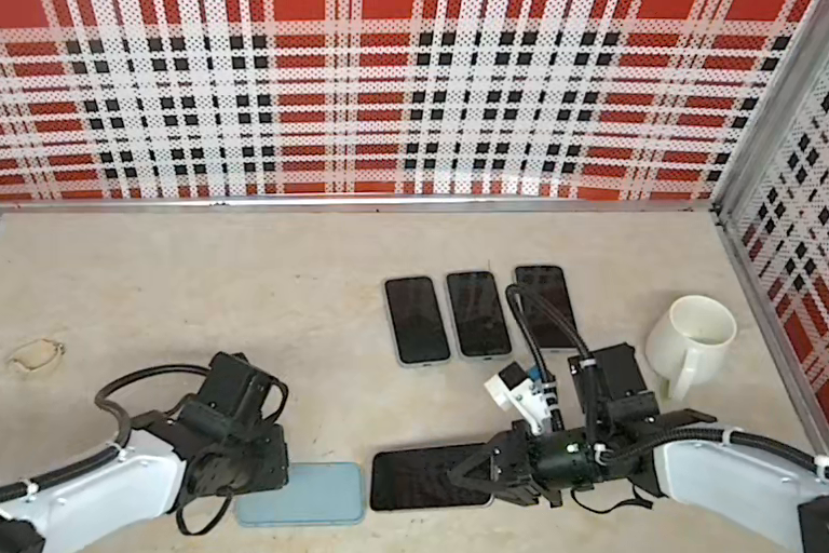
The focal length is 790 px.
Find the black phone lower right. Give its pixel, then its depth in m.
(481, 329), 1.067 m
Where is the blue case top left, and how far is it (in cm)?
(420, 337), 107.1 cm
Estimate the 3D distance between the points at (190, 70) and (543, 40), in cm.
48.4
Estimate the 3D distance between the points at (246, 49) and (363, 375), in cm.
46.7
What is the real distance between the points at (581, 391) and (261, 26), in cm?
61.9
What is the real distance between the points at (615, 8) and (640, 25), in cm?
4.5
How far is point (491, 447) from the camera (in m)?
0.82
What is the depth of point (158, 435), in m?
0.66
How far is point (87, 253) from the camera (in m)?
1.19
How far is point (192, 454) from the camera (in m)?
0.65
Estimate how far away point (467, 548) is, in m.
0.90
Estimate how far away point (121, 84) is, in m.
1.11
